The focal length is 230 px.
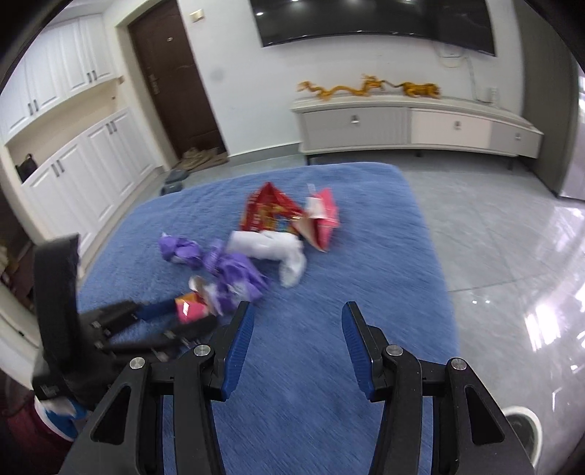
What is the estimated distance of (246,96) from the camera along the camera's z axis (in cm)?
122.3

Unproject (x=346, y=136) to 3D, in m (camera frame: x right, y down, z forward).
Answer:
(0.270, -0.627, 1.118)

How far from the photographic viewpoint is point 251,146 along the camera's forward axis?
4.965 feet

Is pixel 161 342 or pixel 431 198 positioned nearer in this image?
pixel 161 342

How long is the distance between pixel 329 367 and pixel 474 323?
26.19 inches

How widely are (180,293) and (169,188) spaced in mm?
1639

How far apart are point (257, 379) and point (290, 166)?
55.52 inches

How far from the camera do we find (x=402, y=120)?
3.257ft

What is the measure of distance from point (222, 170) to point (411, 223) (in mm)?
1703

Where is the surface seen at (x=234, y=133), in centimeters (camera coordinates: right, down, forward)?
(-45.6, -84.0, 144.6)

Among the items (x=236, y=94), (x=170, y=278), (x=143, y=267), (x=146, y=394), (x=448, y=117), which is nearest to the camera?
(x=146, y=394)

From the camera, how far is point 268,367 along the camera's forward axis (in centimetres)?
16.1

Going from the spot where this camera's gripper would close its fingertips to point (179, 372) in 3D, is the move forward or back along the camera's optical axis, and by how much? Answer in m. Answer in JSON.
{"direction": "back", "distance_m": 0.067}

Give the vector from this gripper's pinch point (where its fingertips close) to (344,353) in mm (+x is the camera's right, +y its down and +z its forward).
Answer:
(35, 43, 27)

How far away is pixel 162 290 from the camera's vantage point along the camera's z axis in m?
0.242

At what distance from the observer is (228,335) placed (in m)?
0.088

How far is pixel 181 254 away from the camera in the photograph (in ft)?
0.783

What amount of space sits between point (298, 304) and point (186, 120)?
2.502 metres

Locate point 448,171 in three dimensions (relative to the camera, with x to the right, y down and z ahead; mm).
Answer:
(909, -466, 1078)

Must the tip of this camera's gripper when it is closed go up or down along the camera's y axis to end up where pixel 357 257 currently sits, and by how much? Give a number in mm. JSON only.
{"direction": "up", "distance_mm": 29}

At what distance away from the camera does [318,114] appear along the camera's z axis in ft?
3.410

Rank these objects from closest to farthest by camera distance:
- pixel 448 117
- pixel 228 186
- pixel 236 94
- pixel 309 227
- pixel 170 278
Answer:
pixel 309 227 < pixel 170 278 < pixel 228 186 < pixel 448 117 < pixel 236 94

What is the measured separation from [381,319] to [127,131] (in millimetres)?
2627

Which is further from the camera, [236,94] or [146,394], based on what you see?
[236,94]

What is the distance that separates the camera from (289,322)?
18.4 cm

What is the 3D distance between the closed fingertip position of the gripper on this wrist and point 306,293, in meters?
0.072
